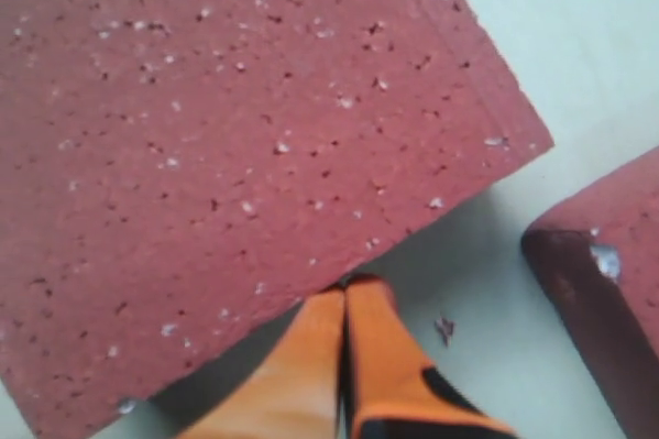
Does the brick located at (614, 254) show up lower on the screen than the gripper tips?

No

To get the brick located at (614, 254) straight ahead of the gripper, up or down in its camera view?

Up

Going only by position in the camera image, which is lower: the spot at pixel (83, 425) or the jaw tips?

The spot at pixel (83, 425)

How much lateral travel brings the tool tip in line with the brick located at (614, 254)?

56mm to the right

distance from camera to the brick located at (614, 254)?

About 116mm

